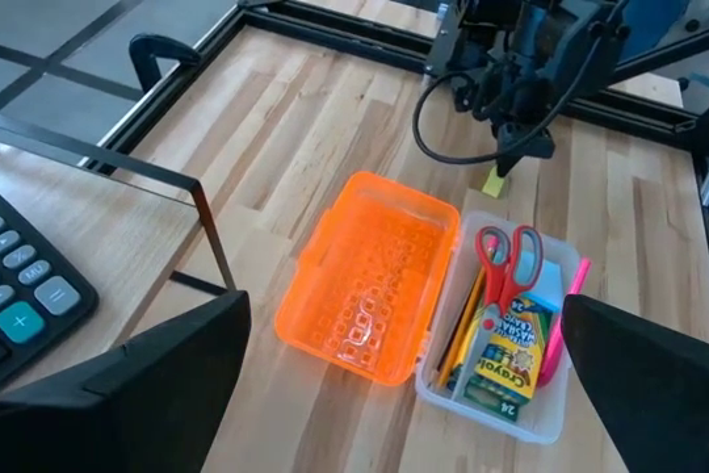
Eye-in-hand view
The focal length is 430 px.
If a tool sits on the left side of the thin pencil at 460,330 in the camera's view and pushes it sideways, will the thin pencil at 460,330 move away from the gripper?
Yes
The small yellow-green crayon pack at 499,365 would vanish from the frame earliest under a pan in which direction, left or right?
Left
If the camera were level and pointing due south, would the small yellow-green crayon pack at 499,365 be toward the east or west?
West
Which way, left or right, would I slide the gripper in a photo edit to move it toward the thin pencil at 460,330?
Right
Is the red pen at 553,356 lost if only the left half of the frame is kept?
Yes
